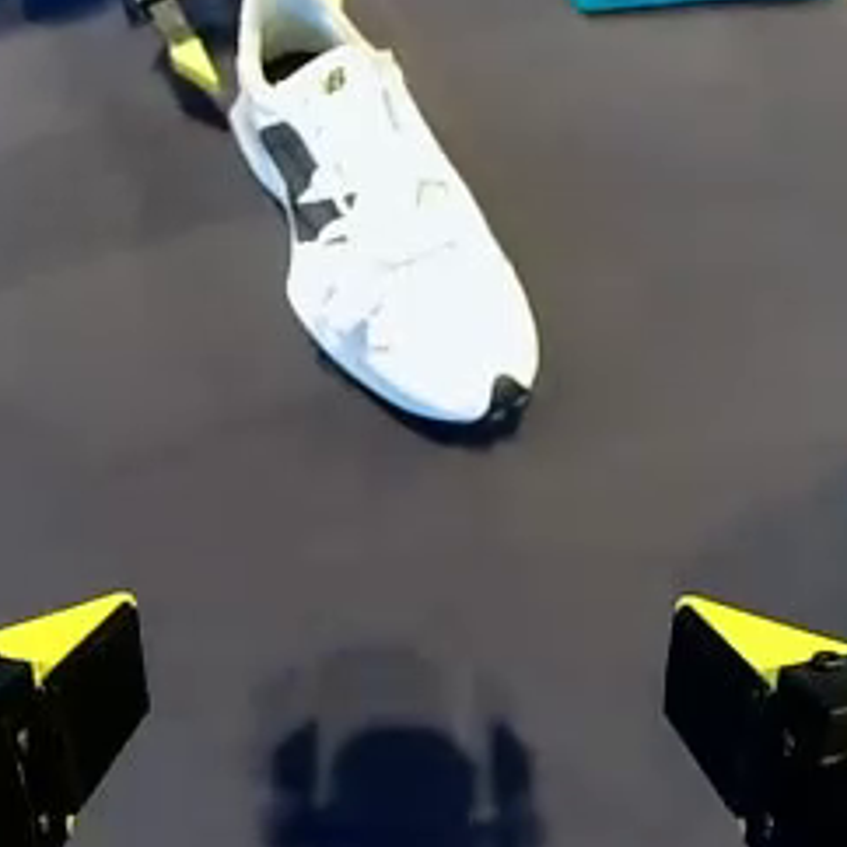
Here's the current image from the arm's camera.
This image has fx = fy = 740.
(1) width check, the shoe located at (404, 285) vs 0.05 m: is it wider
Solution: Yes
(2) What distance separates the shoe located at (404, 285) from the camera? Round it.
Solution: 0.36 m
